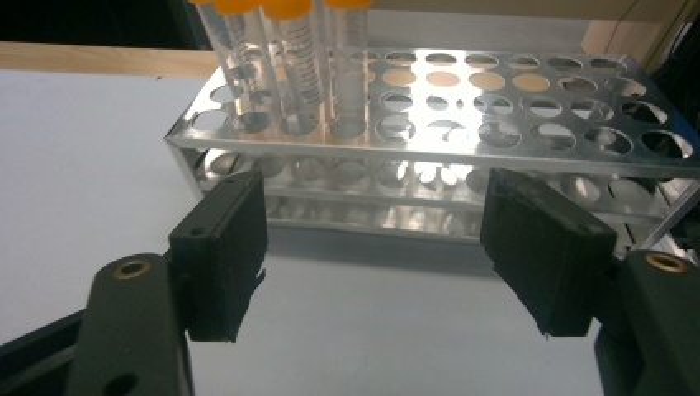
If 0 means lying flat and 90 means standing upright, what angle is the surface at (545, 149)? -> 2°.
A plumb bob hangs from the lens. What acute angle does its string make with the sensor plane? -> 48°.
